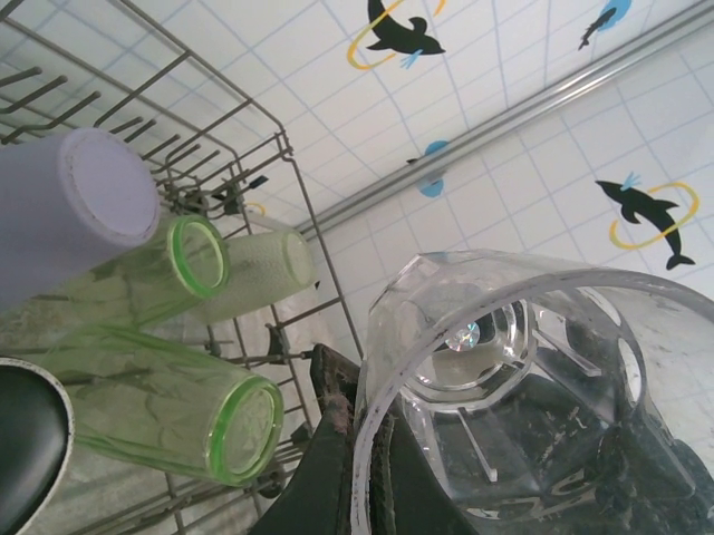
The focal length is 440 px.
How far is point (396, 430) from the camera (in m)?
0.077
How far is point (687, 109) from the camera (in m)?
0.688
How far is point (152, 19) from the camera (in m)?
0.363
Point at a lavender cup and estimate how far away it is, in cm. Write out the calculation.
Location: (67, 212)
Edge pixels: (51, 136), (84, 271)
Size in the image = sqrt((84 - 51)**2 + (271 - 136)**2) = 139 px
Physical size ~ 6.2 cm
Distance = focal length * physical size / size in the image = 440 * 6.2 / 139 = 19.6 cm
